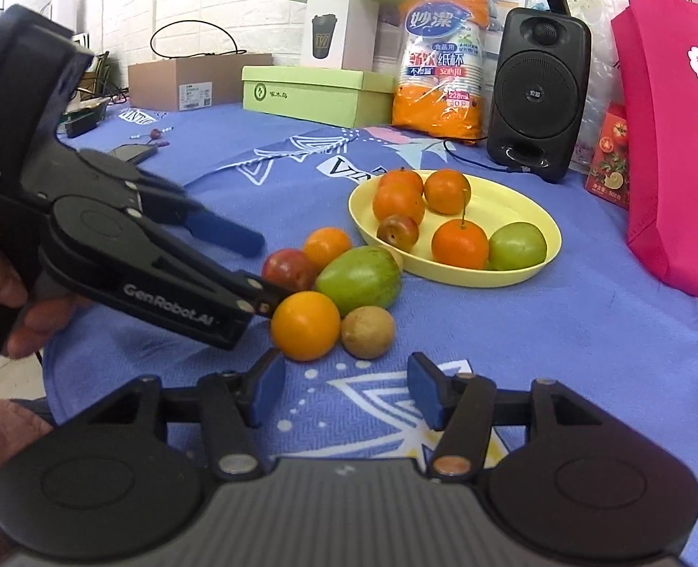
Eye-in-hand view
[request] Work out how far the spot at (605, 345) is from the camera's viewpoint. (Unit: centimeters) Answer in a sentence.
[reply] Seen from the camera, the spot at (605, 345) lies at a depth of 20.5 cm.
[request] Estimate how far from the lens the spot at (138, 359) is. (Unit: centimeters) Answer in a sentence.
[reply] The spot at (138, 359) sits 17.6 cm from the camera.
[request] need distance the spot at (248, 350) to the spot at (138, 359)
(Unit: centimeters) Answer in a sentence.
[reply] Going straight from the spot at (248, 350) to the spot at (138, 359) covers 6.4 cm.
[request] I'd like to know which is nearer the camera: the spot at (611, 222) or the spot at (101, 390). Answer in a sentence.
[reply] Between the spot at (611, 222) and the spot at (101, 390), the lens is nearest to the spot at (101, 390).
